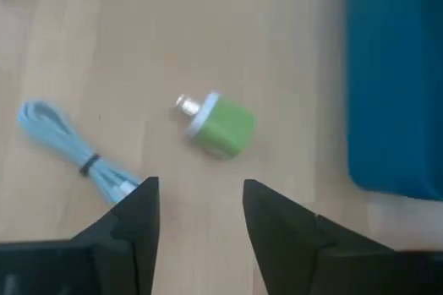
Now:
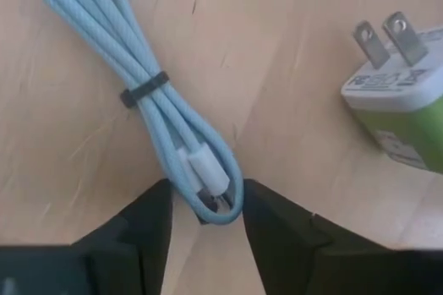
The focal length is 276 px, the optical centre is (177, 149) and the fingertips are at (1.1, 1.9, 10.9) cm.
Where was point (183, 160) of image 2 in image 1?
[117, 190]
